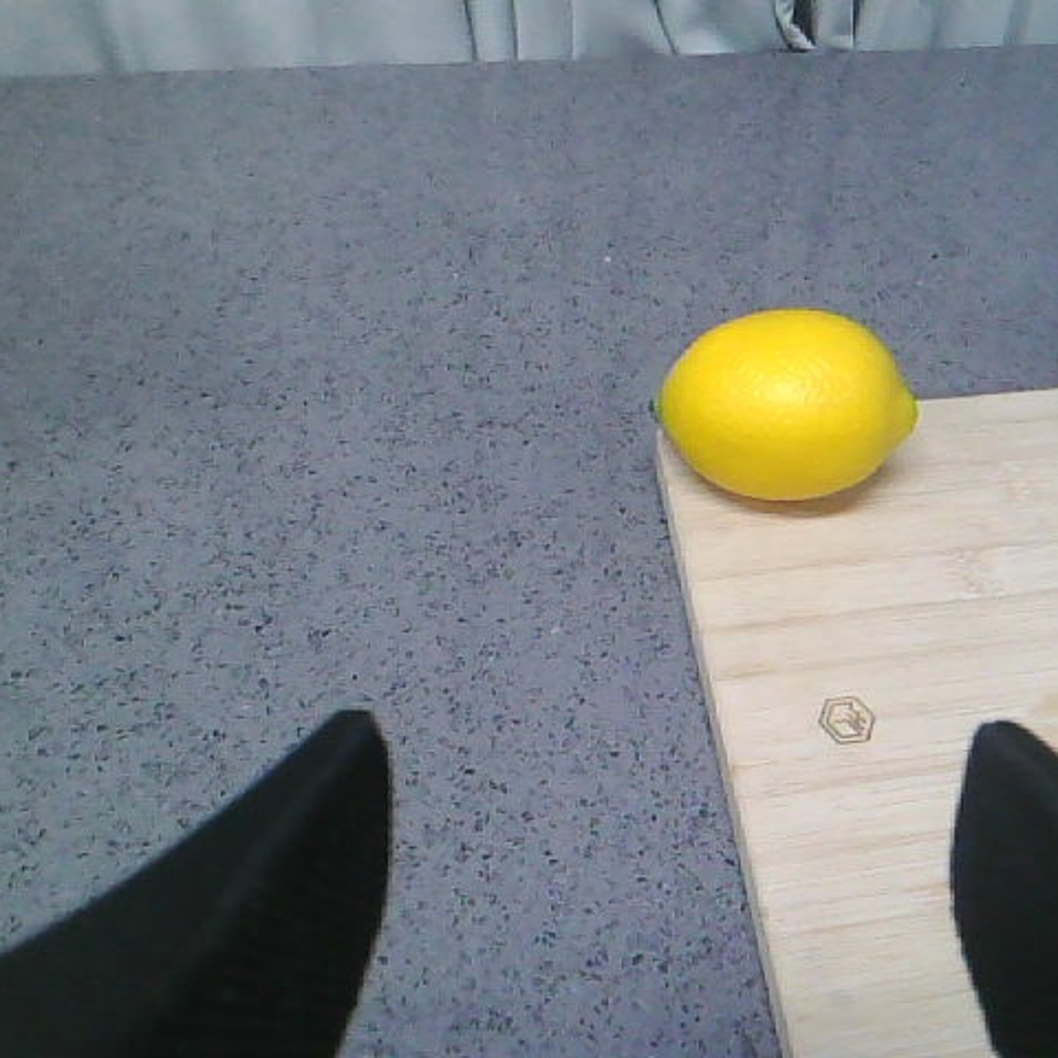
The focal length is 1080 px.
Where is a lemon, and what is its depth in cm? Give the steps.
Pixel: (785, 402)
Opposite edges: (683, 456), (890, 353)
Size in the image = √((890 - 683)² + (456 - 353)²) = 231 px
True size ≈ 8.0 cm
Depth = focal length · true size / size in the image = 1080 · 8.0 / 231 = 37.4 cm
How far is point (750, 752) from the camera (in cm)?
33.3
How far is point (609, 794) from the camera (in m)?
0.341
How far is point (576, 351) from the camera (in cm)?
48.2
